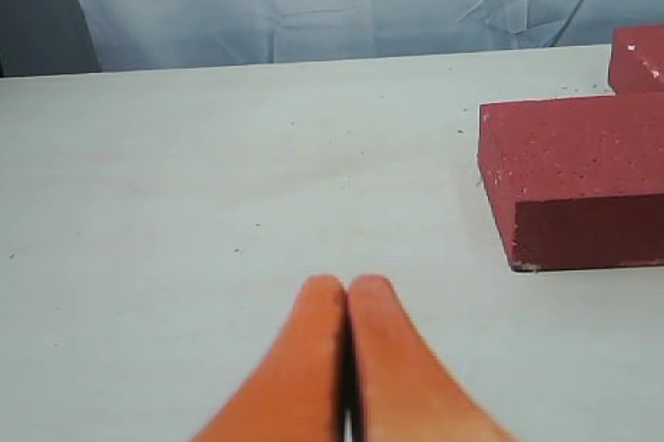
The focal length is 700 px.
### Work out how far left or right the brick at (641, 179) is from the claw.
a) right by 16.6 cm
b) left by 16.6 cm
a

### The brick at (641, 179): still ahead of the fingertips after they advance 50 cm in the direction they face?
a) Yes
b) No
b

